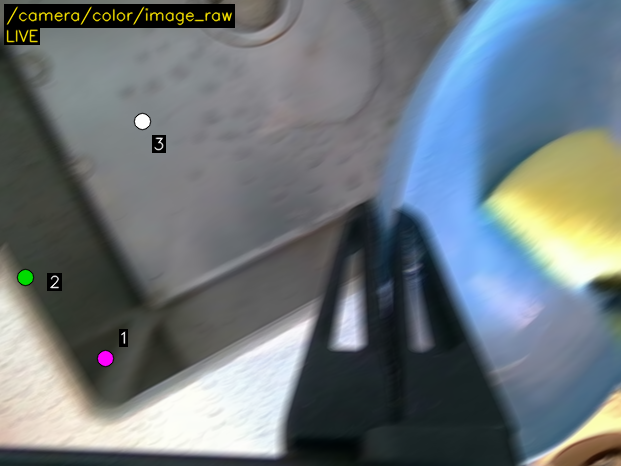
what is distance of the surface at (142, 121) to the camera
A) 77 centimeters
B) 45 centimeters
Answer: B
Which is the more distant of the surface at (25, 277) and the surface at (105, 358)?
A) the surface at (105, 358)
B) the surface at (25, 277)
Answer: A
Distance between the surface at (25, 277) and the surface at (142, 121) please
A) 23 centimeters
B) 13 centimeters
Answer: A
